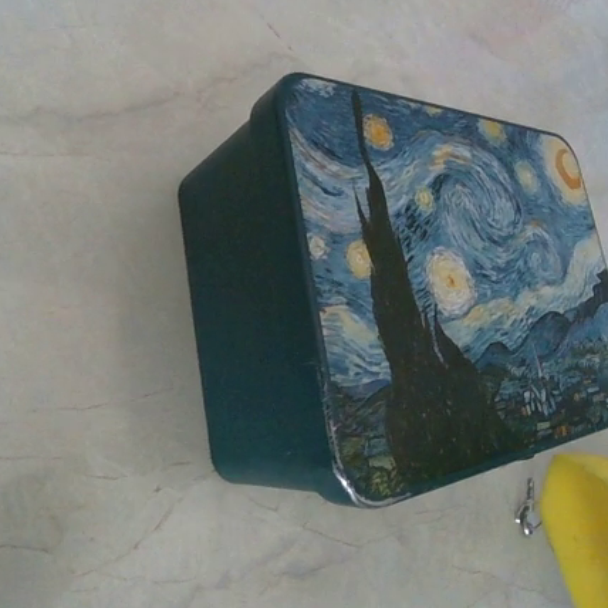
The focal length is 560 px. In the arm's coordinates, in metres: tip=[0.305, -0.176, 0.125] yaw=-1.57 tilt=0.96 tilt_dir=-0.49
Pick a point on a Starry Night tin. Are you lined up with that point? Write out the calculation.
Starry Night tin: pixel (411, 330)
Spot straight below the gripper: (69, 483)
Gap right in the picture ~ 0.075 m
Gap up in the picture ~ 0.043 m
Picture right, in the arm's axes = (cos(yaw), sin(yaw)) = (cos(-1.57), sin(-1.57)) = (0.001, -1.000)
Picture up, in the arm's axes = (-sin(yaw), cos(yaw)) = (1.000, 0.001)
Move = gap right * picture right + gap up * picture up = 0.075 * (0.001, -1.000) + 0.043 * (1.000, 0.001) = (0.043, -0.075) m
Target = tip + move = (0.305, -0.176) + (0.043, -0.075) = (0.348, -0.251) m
Distance to move = sqrt(0.043**2 + (-0.075)**2) = 0.086 m
Lined up (within 0.02 m)? 0.086 >= 0.02, so no
